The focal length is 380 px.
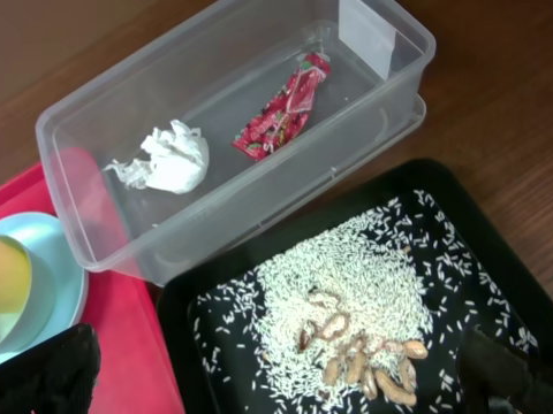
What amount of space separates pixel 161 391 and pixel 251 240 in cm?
15.0

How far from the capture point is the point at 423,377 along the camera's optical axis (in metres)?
0.281

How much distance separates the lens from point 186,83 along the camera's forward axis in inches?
15.73

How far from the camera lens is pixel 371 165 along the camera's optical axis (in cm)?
36.1

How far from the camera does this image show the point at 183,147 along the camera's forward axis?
1.227 ft

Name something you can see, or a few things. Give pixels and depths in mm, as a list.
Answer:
- black tray [536, 311]: 266 mm

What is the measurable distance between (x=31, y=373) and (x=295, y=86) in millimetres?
363

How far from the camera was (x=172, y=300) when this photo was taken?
0.322 m

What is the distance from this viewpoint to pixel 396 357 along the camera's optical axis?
0.947ft

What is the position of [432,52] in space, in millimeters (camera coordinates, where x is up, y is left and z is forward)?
(116, -116, 276)

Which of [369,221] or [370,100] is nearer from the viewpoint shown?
[370,100]

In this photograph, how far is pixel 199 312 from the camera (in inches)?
13.35

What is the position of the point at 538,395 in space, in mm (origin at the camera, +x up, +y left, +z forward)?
(-34, -47, 66)

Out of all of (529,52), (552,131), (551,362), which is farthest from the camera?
(529,52)

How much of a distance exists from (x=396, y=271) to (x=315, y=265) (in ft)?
0.228

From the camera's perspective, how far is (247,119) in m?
0.413

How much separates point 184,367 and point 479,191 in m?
0.295
